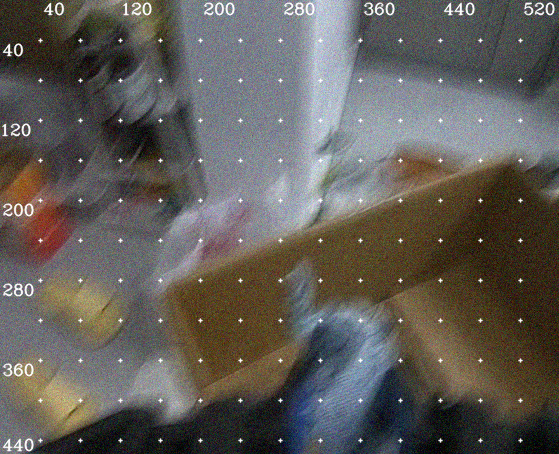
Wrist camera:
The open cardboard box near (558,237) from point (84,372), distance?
Somewhere around 1.024 m.
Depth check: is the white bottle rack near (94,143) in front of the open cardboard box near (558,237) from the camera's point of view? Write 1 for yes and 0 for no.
0
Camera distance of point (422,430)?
It's about 0.094 m away.
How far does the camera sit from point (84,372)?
It's about 1.019 m away.
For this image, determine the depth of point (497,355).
Depth: 0.276 m.
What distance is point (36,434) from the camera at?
About 0.923 m from the camera.
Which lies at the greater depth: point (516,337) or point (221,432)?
Point (516,337) is the more distant one.
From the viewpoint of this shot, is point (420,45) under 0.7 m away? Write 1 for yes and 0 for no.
0
